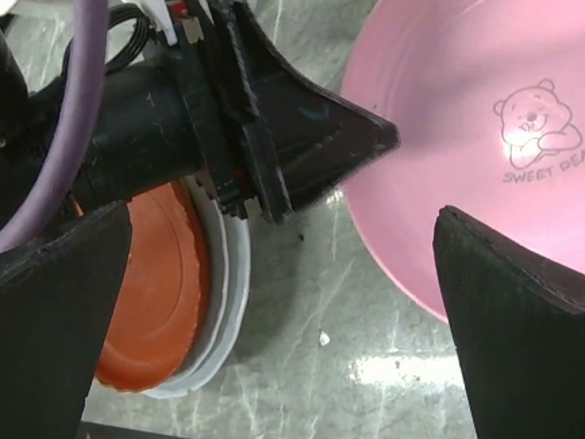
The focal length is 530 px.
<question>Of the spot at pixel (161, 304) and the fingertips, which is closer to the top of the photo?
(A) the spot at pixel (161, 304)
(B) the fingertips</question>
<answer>(B)</answer>
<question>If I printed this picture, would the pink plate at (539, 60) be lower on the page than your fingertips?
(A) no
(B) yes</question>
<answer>(A)</answer>
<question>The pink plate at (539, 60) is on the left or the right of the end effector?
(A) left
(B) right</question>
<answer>(B)</answer>
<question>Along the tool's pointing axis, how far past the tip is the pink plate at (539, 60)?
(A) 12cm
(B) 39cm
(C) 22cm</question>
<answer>(A)</answer>
